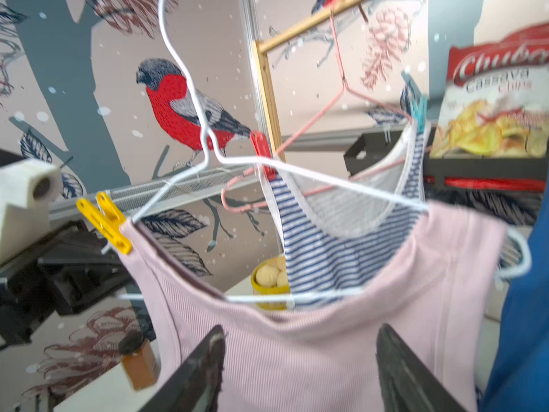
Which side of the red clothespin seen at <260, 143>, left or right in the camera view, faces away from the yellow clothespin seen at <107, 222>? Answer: right
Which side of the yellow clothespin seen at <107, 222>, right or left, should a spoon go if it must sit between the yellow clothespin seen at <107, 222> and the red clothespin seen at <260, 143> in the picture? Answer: right
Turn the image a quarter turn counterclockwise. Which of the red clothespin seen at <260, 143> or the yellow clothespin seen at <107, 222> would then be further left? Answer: the red clothespin
